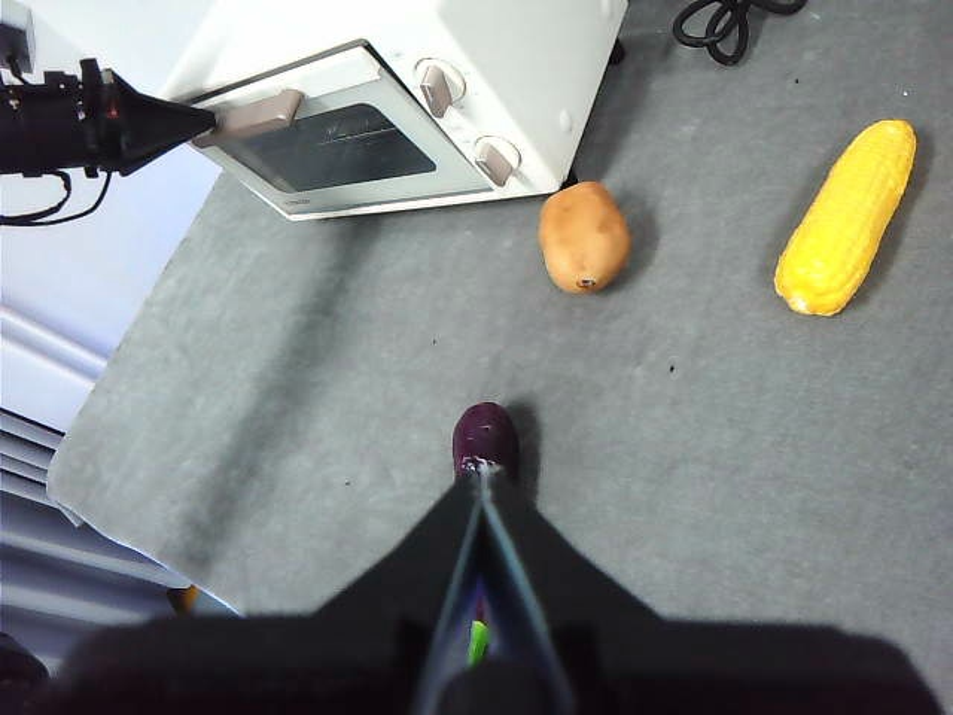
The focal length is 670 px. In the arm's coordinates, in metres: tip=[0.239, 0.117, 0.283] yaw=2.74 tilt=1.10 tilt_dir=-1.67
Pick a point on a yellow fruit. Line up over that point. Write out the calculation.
Yellow fruit: pixel (825, 261)
Spot straight below the gripper: (768, 709)
Error right in the image ≈ 0.089 m
Error up in the image ≈ 0.207 m
Image right, in the arm's axes = (cos(yaw), sin(yaw)) = (cos(2.74), sin(2.74)) = (-0.920, 0.391)
Image up, in the arm's axes = (-sin(yaw), cos(yaw)) = (-0.391, -0.920)
Move = error right * image right + error up * image up = 0.089 * (-0.920, 0.391) + 0.207 * (-0.391, -0.920) = (-0.163, -0.156) m
New position = tip + move = (0.239, 0.117) + (-0.163, -0.156) = (0.076, -0.039) m
Length of the move = sqrt((-0.163)^2 + (-0.156)^2) = 0.226 m
Lined up before the move (within 0.02 m)? 0.226 >= 0.02, so no
